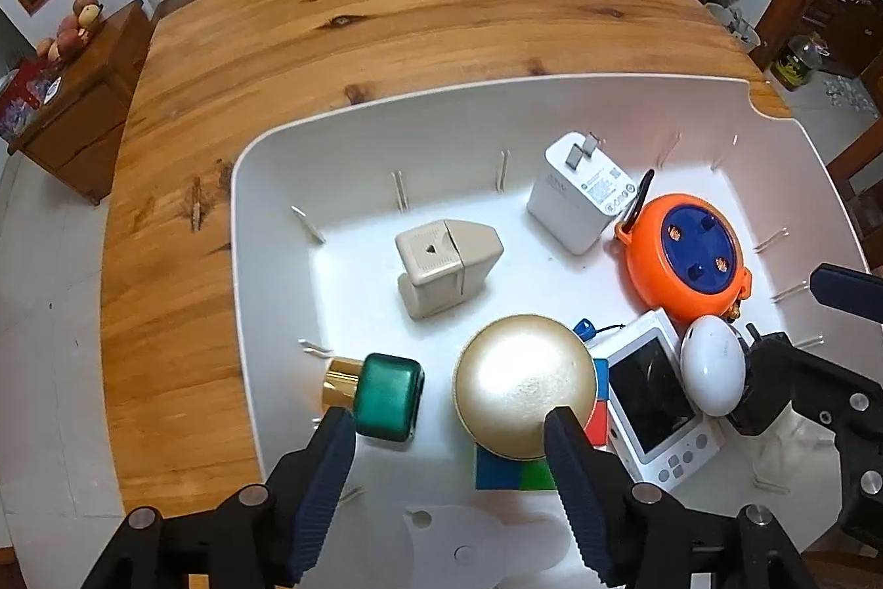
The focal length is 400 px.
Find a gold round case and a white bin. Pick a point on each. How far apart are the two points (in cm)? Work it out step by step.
Gold round case: pixel (524, 383), depth ≈ 13.4 cm
White bin: pixel (248, 242), depth ≈ 14.7 cm
Gap in the image plane ≈ 11.8 cm
Depth gap = 14.7 − 13.4 = 1.3 cm
Straight-line distance = √(gap in the image plane² + depth gap²) = √(11.8² + 1.3²) = 11.9 cm
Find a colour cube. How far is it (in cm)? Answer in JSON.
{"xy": [514, 472], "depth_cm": 14.5}
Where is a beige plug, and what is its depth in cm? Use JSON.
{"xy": [445, 268], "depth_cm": 16.1}
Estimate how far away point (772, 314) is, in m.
0.21
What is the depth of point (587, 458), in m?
0.09
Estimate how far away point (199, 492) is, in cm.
19.3
